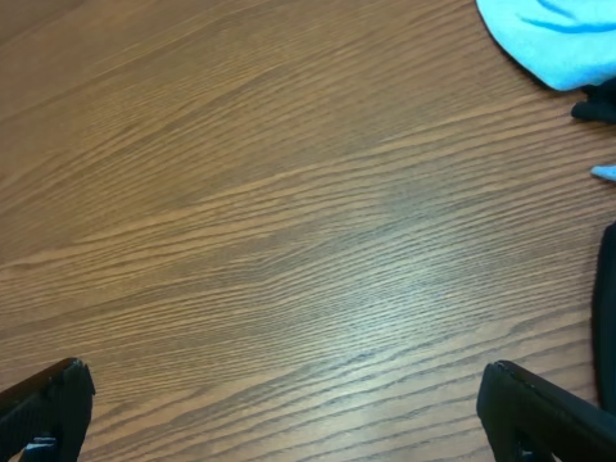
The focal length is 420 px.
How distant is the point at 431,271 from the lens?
305 millimetres

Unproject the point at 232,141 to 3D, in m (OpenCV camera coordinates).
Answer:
(-0.073, -0.086, 0.398)

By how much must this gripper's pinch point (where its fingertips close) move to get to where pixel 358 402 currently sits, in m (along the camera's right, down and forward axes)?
(0.040, 0.083, 0.193)

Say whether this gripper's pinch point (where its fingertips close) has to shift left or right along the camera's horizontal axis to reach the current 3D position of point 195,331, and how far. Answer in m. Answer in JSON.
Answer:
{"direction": "left", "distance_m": 0.087}

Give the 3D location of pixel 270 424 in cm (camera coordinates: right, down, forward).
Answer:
(-2.7, 13.9, 29.8)

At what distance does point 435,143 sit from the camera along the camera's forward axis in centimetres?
34.0

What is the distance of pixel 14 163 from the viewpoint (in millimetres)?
478

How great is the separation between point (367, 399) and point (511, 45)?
29.9 centimetres

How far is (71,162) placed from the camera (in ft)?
1.481

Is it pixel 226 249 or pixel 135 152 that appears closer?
pixel 226 249

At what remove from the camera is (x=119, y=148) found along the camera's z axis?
438 mm

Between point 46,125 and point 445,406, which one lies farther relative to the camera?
point 46,125

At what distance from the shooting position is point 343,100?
14.94 inches

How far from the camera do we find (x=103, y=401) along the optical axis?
338 mm

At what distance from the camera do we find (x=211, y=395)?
316 mm

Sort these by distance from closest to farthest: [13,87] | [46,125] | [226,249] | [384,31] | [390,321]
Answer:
[390,321], [226,249], [384,31], [46,125], [13,87]

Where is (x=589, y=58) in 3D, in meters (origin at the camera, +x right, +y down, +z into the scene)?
(0.201, -0.123, 0.306)

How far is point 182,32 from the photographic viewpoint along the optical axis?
47.5cm

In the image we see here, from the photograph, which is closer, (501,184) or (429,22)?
(501,184)

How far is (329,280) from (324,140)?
127mm

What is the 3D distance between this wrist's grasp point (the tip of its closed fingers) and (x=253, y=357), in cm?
23.5

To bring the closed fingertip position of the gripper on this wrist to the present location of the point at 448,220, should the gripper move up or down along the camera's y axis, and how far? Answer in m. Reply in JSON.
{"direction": "up", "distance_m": 0.043}

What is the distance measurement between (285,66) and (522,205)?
0.253 metres

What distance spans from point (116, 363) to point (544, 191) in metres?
0.364

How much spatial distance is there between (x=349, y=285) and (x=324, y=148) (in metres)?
0.125

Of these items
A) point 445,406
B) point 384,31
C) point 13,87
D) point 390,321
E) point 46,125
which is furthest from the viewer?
point 13,87

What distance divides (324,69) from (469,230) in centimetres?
20.5
